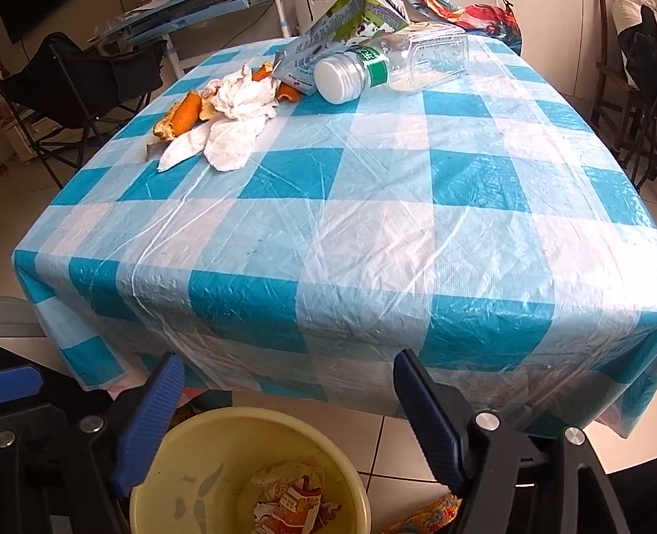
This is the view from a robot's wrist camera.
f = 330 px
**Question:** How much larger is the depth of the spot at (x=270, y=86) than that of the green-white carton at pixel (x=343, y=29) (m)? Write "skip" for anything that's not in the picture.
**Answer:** By about 0.044 meters.

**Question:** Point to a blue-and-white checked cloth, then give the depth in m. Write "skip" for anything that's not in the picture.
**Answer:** (x=370, y=234), 0.147 meters

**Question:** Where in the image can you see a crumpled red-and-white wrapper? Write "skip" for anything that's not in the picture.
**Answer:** (x=289, y=508)

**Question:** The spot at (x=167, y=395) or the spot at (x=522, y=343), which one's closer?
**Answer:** The spot at (x=167, y=395) is nearer.

